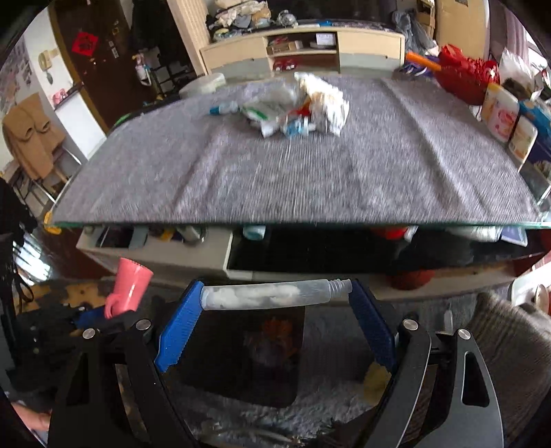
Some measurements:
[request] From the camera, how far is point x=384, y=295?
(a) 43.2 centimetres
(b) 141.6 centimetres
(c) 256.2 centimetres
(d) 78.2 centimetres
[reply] (a)
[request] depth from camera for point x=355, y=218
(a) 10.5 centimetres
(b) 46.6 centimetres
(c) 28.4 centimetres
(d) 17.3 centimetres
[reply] (d)
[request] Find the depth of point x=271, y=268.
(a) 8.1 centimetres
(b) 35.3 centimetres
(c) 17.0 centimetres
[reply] (b)
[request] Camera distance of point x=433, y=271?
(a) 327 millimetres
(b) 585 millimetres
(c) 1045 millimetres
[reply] (a)
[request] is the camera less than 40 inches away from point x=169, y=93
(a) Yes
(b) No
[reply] (b)
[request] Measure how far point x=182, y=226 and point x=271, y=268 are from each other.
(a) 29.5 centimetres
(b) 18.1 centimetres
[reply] (b)
